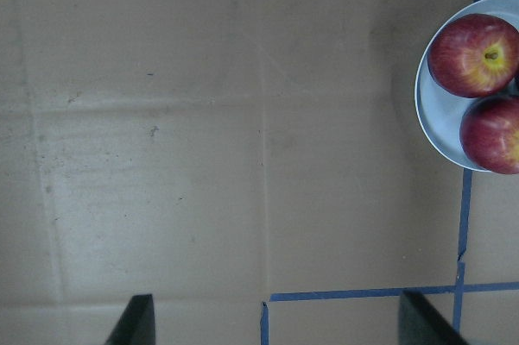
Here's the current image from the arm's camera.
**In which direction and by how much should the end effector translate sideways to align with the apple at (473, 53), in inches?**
Should be 7.7 inches right.

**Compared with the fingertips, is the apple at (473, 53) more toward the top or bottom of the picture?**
The apple at (473, 53) is closer to the top edge than the fingertips.

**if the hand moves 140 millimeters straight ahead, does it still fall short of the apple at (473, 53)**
Yes

